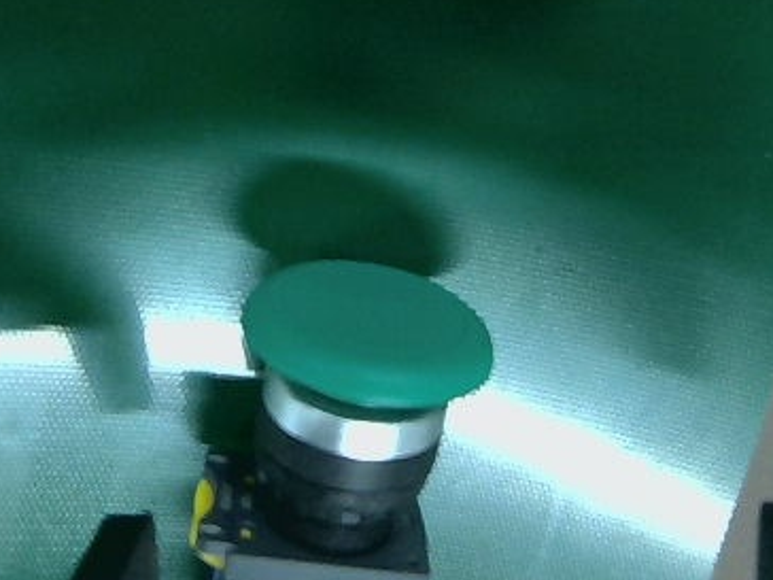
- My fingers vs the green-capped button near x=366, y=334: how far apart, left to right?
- Left: 0.5 in
